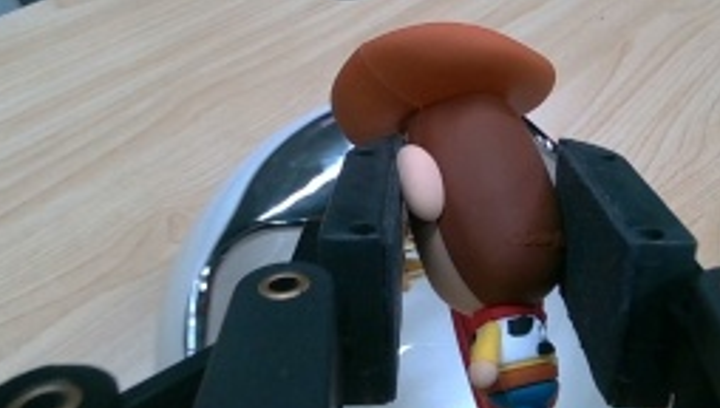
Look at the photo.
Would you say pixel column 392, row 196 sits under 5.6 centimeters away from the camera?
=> no
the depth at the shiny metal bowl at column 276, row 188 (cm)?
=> ~14.2 centimeters
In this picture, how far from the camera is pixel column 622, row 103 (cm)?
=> ~31.4 centimeters
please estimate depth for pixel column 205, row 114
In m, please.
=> ~0.309 meters
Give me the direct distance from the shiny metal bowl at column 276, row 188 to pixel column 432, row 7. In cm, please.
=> ~24.8 centimeters
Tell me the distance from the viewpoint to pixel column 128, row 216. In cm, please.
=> ~27.7 centimeters
